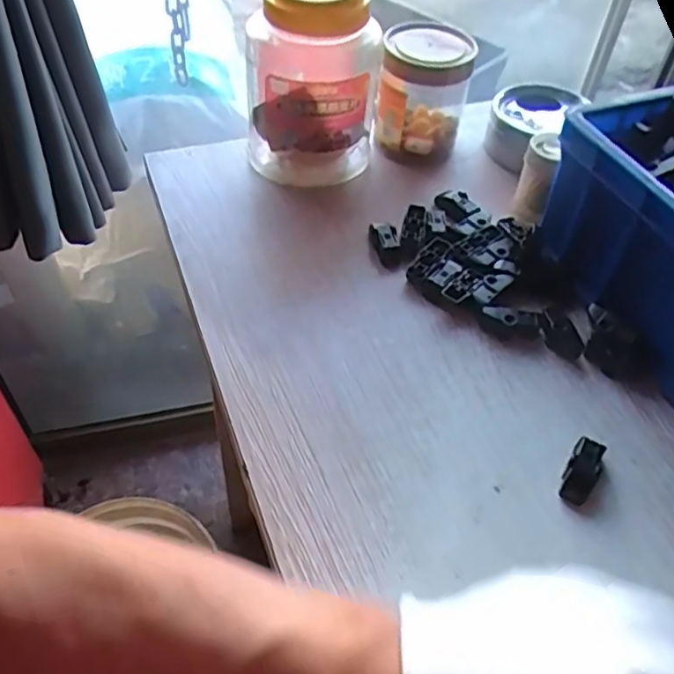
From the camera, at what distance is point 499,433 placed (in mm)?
441

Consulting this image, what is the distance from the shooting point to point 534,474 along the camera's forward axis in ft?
1.375

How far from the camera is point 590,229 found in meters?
0.484

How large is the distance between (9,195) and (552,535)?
1.823 ft

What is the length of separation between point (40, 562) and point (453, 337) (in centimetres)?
31.8

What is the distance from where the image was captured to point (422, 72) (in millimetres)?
603

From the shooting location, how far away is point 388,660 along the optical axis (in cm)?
28.0

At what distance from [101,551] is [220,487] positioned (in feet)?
2.929

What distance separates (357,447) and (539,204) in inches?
11.23

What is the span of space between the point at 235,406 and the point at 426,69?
361 mm

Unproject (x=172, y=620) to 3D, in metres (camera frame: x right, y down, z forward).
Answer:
(-0.074, 0.127, 0.288)

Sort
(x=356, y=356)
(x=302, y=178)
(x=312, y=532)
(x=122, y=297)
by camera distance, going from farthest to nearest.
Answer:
1. (x=122, y=297)
2. (x=302, y=178)
3. (x=356, y=356)
4. (x=312, y=532)

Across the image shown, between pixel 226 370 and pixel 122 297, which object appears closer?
pixel 226 370

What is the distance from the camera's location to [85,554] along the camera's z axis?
30.1 cm

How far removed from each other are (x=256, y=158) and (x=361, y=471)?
358 millimetres

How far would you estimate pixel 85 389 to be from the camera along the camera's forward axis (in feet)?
3.800

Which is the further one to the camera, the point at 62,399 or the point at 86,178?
the point at 62,399

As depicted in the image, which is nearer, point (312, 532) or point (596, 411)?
point (312, 532)

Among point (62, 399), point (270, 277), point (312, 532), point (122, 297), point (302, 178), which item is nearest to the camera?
point (312, 532)

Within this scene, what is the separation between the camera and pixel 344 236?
1.867 ft

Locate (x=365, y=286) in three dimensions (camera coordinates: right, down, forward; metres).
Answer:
(0.023, -0.042, 0.530)

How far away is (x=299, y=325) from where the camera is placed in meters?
0.500

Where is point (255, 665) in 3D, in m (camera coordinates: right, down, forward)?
(-0.035, 0.143, 0.281)
